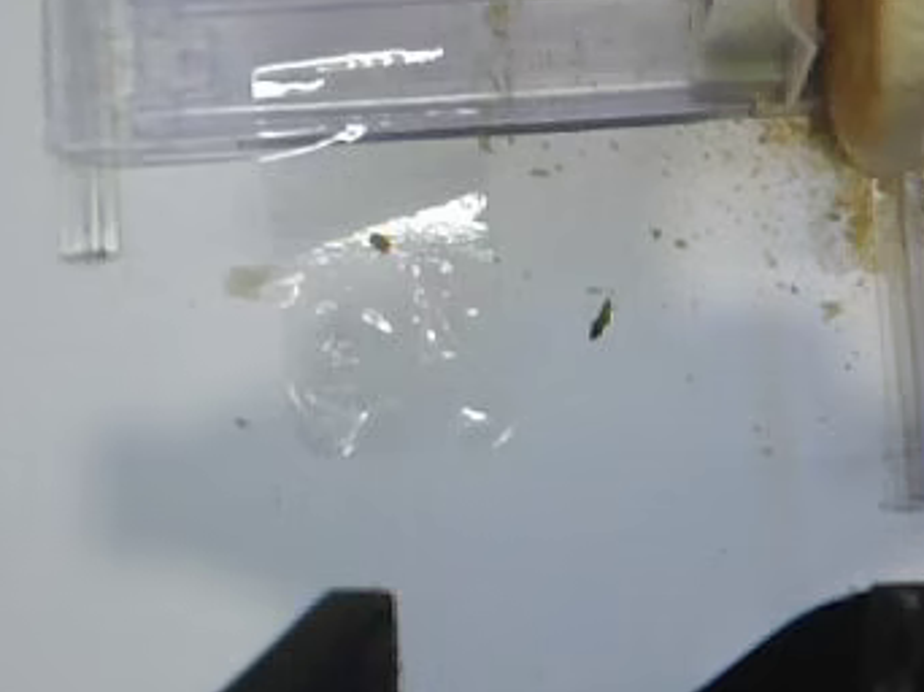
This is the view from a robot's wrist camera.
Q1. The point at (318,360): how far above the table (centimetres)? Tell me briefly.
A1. Its height is 0.0 cm.

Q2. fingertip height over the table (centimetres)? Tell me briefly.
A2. The drop is 14.5 cm.

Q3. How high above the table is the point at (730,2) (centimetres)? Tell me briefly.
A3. Its height is 4.2 cm.

